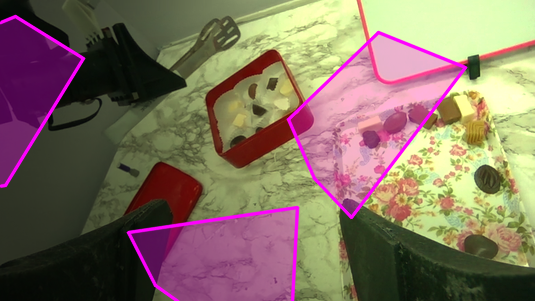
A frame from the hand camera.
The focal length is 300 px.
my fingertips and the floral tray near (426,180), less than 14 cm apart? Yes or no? no
